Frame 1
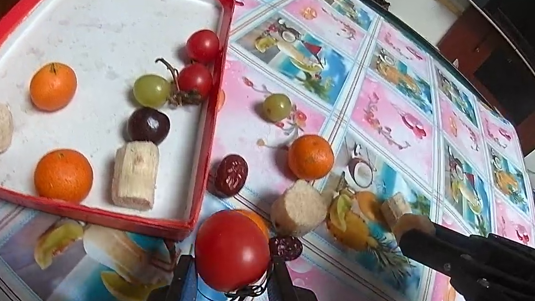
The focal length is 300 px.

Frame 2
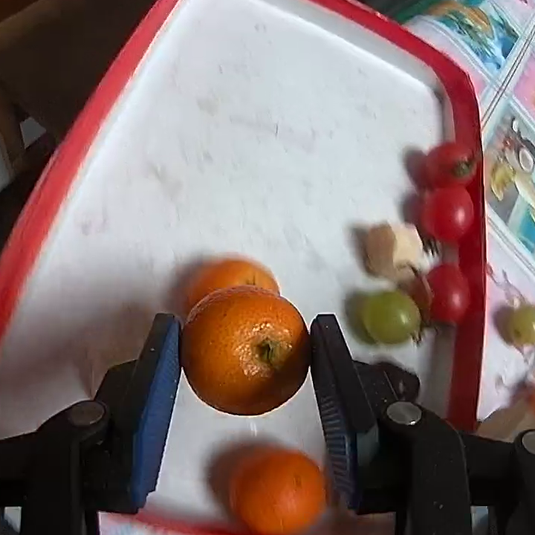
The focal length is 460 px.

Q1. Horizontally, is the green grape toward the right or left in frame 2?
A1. Right

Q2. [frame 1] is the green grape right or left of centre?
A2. Left

